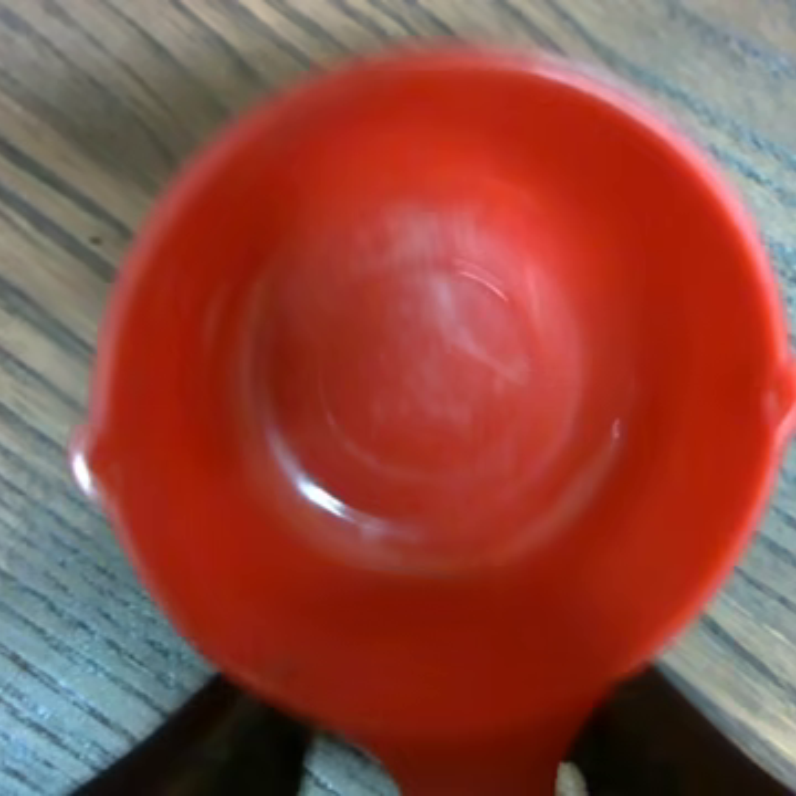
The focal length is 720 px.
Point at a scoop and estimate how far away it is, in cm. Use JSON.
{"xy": [454, 385], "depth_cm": 9.2}
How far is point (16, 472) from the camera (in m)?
0.093
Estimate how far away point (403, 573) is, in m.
0.091
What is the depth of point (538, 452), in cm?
9.3
